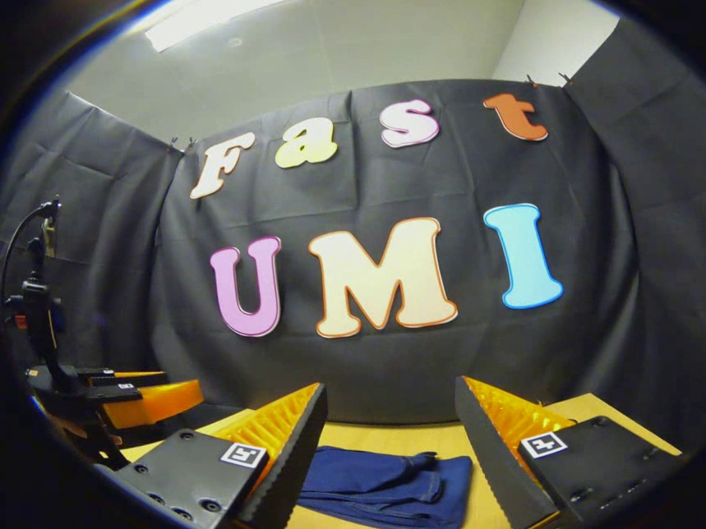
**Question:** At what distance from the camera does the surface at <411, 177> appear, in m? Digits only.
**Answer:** 0.739

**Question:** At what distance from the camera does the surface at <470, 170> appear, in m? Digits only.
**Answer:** 0.688

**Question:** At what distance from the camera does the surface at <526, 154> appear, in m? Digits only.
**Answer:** 0.643

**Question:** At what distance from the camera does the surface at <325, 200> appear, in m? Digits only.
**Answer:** 0.774

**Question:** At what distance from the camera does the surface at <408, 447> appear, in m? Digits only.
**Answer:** 0.488

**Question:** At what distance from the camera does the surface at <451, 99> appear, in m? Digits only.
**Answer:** 0.778

